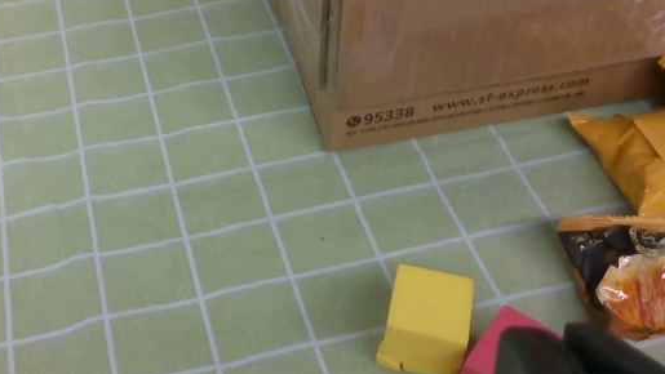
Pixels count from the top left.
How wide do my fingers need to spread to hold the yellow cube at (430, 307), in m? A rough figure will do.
About 0.04 meters.
